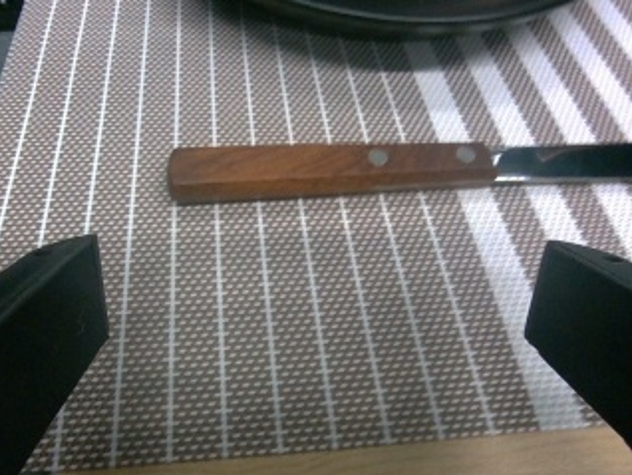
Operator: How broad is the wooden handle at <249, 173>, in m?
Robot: 0.014 m
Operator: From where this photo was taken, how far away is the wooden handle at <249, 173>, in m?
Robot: 0.125 m
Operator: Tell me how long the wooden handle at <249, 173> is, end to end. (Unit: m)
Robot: 0.100 m
